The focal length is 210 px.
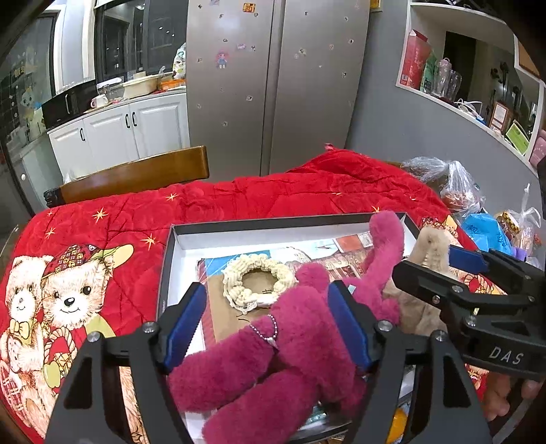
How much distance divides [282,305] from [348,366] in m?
0.06

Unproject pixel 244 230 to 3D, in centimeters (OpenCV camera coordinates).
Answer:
(-2.6, 0.2, 22.6)

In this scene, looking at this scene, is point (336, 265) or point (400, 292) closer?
point (400, 292)

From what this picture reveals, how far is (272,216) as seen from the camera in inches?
11.15

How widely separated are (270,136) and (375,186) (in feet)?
2.72

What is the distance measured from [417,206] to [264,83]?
87.7 centimetres

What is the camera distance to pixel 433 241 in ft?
0.44

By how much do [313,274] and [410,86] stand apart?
1000 millimetres

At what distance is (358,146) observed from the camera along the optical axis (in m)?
1.10

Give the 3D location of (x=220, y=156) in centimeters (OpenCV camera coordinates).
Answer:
(-26.0, -39.0, 108.0)

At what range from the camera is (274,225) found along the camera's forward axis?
0.23 m

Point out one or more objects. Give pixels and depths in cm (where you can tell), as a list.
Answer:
- magenta plush toy [280,359]: 11.3 cm
- blue bag [485,232]
- beige fluffy plush [430,246]: 13.5 cm
- cream knitted scrunchie [259,265]: 20.2 cm

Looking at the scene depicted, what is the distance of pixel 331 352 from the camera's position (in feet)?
0.34

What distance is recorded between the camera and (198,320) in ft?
0.33

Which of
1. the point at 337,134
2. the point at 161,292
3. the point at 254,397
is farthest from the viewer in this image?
the point at 337,134

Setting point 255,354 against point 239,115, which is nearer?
point 255,354

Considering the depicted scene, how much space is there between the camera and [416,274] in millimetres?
94

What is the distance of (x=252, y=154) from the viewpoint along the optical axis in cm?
110.7
